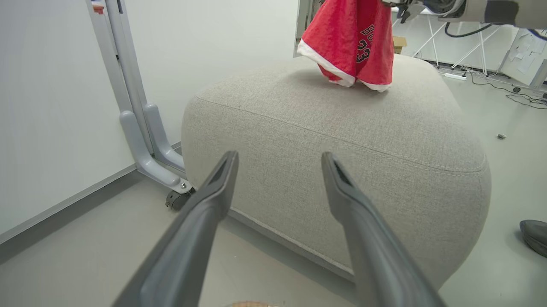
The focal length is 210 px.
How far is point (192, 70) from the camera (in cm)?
69.3
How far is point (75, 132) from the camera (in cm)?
45.8
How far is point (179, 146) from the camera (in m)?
0.736
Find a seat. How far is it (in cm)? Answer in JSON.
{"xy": [341, 128], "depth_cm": 30.7}
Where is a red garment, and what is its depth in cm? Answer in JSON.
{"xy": [350, 42], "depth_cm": 34.1}
